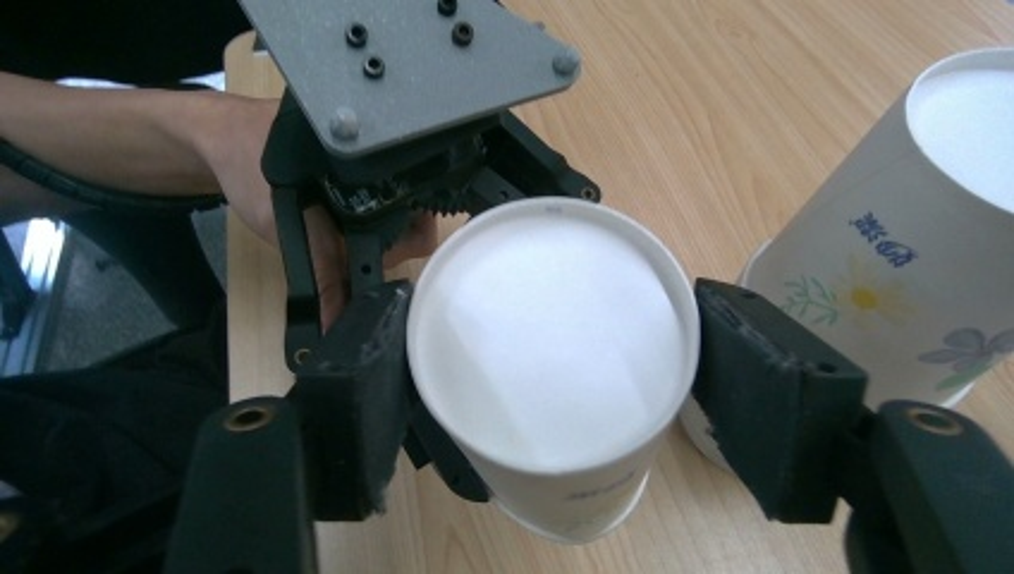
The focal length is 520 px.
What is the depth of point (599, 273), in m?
0.096
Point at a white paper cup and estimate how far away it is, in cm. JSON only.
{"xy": [553, 333], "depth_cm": 9.1}
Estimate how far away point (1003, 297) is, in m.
0.108
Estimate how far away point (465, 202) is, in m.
0.171
